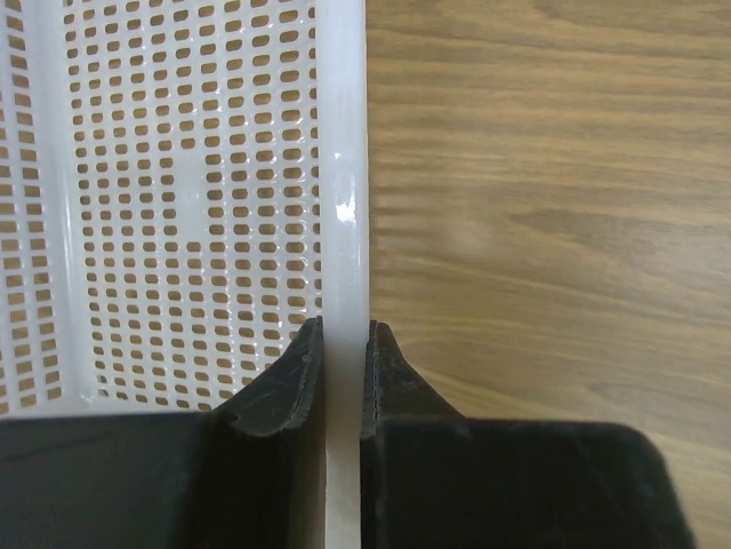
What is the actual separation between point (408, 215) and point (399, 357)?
128mm

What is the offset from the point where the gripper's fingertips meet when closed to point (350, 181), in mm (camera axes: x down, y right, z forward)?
(-45, 1, -22)

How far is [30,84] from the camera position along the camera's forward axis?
0.228 m

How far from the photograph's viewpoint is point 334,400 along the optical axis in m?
0.128

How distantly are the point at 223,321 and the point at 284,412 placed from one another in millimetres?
163

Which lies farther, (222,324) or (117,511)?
(222,324)

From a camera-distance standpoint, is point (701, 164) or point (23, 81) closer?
point (701, 164)

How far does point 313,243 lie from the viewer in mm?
206

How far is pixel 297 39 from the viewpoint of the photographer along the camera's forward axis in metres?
0.199

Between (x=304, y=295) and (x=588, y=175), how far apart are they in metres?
0.139

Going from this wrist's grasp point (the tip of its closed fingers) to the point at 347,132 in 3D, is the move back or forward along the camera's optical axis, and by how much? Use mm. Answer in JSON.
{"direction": "back", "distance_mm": 25}

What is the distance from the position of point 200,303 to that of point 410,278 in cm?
10.9

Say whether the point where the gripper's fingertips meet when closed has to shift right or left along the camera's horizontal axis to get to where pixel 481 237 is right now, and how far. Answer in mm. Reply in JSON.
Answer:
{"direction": "right", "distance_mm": 60}

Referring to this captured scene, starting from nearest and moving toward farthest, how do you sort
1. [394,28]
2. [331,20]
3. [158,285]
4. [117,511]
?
1. [117,511]
2. [331,20]
3. [394,28]
4. [158,285]

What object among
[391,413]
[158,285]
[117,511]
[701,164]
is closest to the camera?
[117,511]

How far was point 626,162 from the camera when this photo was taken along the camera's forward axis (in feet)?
0.633

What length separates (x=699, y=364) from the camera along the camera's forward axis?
0.194 m

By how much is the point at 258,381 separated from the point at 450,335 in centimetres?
14.6

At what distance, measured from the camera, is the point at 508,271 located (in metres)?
0.213

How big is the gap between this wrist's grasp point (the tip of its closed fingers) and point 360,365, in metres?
0.025

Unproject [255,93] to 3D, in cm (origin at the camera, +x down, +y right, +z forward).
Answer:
(-8.8, -5.3, 20.9)

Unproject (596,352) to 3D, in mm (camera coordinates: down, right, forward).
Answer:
(33, 106, 206)

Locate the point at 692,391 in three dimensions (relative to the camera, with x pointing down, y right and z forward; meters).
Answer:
(0.049, 0.144, 0.196)

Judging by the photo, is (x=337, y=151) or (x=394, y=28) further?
(x=394, y=28)

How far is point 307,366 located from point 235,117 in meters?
0.157

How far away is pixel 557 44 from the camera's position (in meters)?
0.195

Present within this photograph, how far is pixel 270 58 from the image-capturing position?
20.5 centimetres
